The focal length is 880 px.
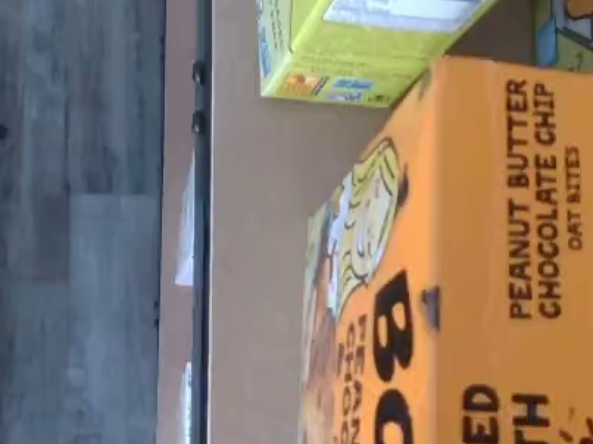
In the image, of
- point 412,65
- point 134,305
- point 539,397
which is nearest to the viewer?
point 539,397

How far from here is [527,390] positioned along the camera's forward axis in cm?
15.8

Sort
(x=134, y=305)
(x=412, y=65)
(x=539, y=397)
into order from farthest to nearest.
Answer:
(x=134, y=305)
(x=412, y=65)
(x=539, y=397)

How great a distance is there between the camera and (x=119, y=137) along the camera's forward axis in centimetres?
103.7

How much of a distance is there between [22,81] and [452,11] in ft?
2.852

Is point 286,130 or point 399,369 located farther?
point 286,130

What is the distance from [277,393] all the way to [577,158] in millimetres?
160

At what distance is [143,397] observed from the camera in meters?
0.977

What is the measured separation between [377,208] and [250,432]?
12.2cm

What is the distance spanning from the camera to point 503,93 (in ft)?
0.558

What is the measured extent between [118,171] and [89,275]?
0.124 metres

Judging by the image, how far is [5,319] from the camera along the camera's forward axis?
974 mm

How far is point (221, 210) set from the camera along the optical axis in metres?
0.311

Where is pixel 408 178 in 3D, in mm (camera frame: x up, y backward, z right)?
(9, -177, 23)

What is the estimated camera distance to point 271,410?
0.298 meters

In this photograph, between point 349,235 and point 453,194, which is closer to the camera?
point 453,194

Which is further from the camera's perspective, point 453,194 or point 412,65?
point 412,65

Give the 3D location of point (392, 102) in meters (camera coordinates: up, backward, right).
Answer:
(0.044, -0.322, 0.035)

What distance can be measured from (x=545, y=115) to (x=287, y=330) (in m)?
0.155

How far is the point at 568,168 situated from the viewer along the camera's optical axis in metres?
0.168

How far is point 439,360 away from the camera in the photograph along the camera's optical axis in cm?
15.8

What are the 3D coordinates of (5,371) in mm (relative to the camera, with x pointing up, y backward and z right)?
(-157, -962, -306)
